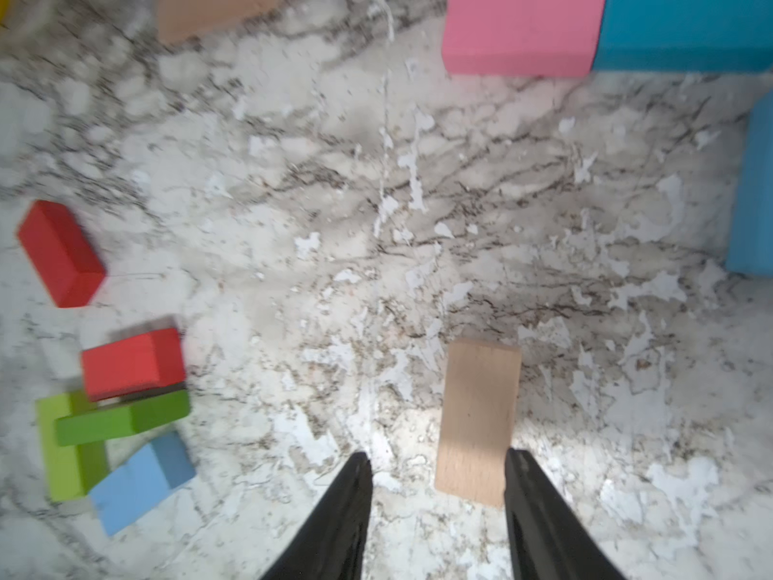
The arm's lateral step to align the jaws with the pink block at (x=504, y=37) is 28 mm to the right.
The horizontal and vertical correction to target the light blue block at (x=656, y=35) is 79 mm to the right and 112 mm up.
For the arm to point straight at the pink block at (x=504, y=37), its up/down shift in the gripper's own frame is 113 mm up.
The z-distance from the camera to the pink block at (x=504, y=37) is 129 mm.
